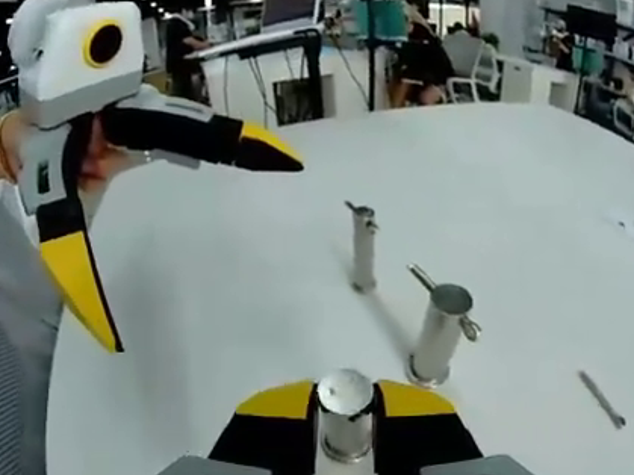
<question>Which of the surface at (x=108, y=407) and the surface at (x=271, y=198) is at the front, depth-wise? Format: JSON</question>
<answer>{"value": "surface at (x=108, y=407)"}</answer>
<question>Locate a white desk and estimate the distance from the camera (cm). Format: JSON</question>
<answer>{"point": [551, 203], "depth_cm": 29.7}</answer>
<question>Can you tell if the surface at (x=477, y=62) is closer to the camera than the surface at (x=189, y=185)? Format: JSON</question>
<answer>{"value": false}</answer>
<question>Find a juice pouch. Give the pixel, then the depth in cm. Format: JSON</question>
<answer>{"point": null, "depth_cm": null}</answer>
